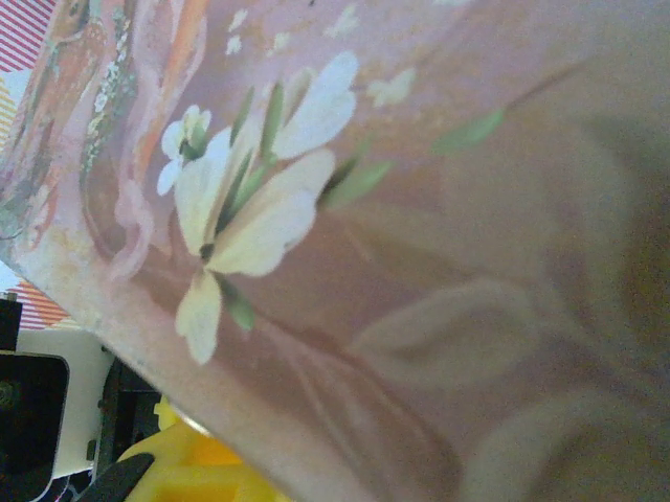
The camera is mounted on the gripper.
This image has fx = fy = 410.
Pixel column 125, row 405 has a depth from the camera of 5.8 in.
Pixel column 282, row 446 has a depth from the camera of 2.5 in.
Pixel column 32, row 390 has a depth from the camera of 4.8 in.
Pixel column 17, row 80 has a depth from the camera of 19.1 in.
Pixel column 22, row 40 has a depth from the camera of 18.8 in.
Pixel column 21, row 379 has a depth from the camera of 4.7 in.
